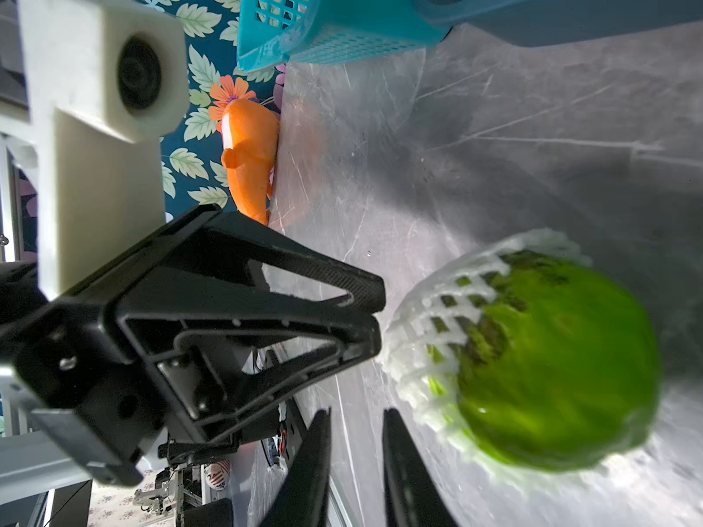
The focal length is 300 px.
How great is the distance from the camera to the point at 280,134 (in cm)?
53.7

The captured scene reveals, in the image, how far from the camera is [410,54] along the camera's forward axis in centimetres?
23.7

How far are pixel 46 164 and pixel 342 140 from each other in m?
0.287

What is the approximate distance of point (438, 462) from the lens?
7.98 inches

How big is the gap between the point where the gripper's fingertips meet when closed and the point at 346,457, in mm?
249

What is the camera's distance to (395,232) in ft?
0.808

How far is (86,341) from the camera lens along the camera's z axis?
0.089m

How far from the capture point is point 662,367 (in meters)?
0.113

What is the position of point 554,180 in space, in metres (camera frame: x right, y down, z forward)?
(0.099, -0.038, 0.145)

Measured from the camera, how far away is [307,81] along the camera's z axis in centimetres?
43.3

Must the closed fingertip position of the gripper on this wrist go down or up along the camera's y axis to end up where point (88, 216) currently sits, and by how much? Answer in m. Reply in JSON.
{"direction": "up", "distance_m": 0.061}

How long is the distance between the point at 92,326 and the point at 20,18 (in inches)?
2.79

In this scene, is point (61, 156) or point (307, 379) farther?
point (307, 379)

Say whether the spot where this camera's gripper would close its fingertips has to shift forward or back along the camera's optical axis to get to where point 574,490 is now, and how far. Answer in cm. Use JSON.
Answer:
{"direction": "forward", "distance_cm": 4.0}

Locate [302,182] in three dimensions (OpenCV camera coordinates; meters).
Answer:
(-0.071, -0.112, 0.433)

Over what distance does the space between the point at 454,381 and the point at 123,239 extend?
0.123 meters

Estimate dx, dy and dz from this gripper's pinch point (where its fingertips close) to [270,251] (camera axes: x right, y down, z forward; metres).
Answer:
(-0.037, -0.054, 0.041)

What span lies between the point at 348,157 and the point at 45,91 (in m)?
0.271

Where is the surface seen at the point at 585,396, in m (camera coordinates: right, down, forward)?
(0.065, 0.035, 0.084)

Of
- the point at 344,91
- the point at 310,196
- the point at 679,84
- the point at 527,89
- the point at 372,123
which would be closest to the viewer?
the point at 679,84

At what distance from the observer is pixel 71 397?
3.40 inches

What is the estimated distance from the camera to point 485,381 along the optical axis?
3.63 inches

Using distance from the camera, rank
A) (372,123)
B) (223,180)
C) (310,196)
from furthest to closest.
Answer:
(223,180), (310,196), (372,123)

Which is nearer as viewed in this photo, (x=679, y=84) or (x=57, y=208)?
(x=57, y=208)

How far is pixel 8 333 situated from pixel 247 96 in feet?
1.989

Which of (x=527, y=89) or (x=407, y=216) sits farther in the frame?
(x=407, y=216)

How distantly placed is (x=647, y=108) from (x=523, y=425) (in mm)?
125
